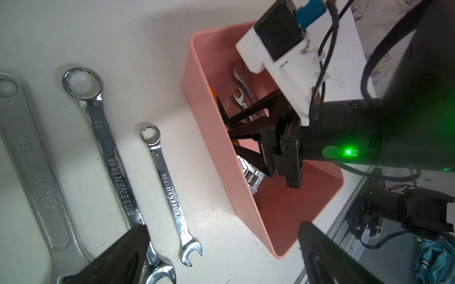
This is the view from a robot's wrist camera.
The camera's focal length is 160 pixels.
Report the distance the smaller wrench at (239,99) lies ahead of the fingertips along the gripper's heading. Measure in mm. Reply in plain English.
Around 188 millimetres to go.

How far laterally do the gripper fingers have to travel to be aligned with the large chrome wrench at (57,225) in mm? Reply in plain English.
Something like 159 millimetres to the left.

How far to the left or right of where the gripper is pointing is the smaller wrench at (239,99) in mm? Reply in plain English.
22 millimetres to the right.

With respect to the gripper, is the storage box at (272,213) located on the left or on the right? Reply in plain English.
Confirmed: right.

How much farther forward along the tool axis is the large chrome wrench at (57,225) than the fingertips in mm? Reply in plain English.
38 millimetres more.

Tell me the distance between the camera and the storage box. Measure in mm. Reply in plain English.
Roughly 234 millimetres.

